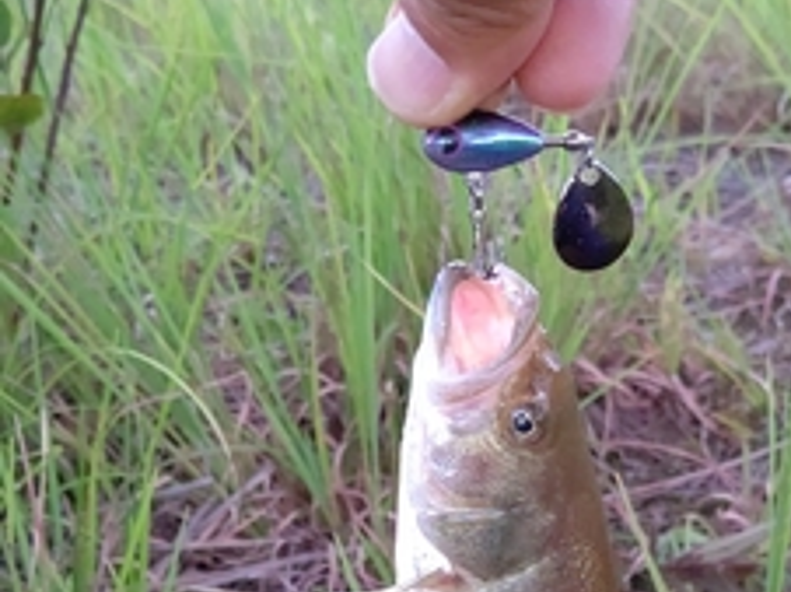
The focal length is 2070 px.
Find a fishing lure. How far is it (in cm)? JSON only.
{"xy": [579, 201], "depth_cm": 36.6}
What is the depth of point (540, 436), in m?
0.38
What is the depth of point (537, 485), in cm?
38.1
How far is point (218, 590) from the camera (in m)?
0.49
